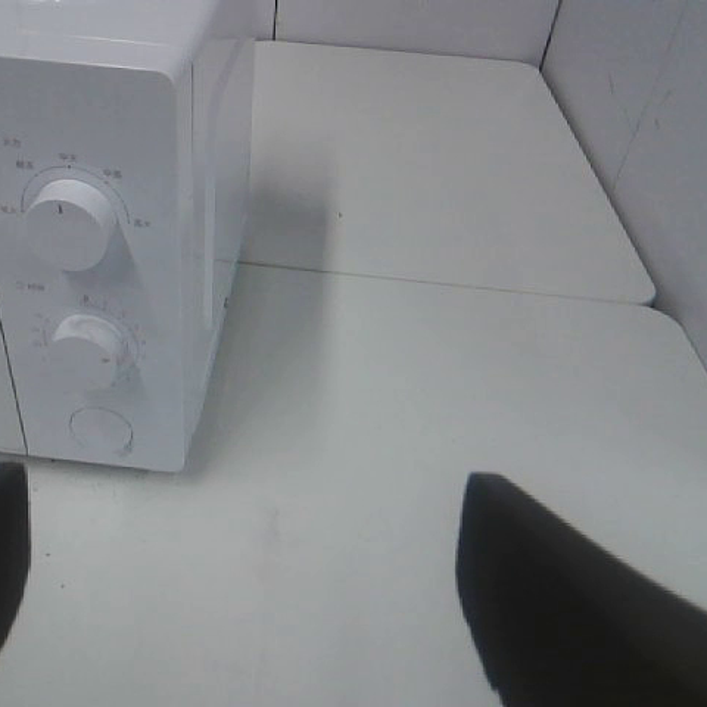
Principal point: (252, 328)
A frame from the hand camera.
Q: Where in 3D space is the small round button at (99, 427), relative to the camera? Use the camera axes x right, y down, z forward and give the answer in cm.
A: (-8.5, 5.5, 40.5)
